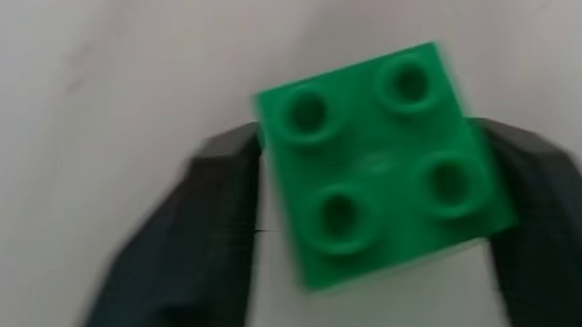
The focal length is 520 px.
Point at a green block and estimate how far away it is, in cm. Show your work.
Pixel: (387, 177)
Edges: (280, 194), (476, 131)
Size in pixels = √((476 − 280)² + (194 − 131)²) = 206 px
Actual size ≈ 3.5 cm
Depth = focal length × actual size ÷ size in pixels = 520 × 3.5 ÷ 206 = 8.8 cm
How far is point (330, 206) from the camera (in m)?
0.087
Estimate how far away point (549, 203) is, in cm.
7.4
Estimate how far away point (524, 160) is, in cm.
8.3
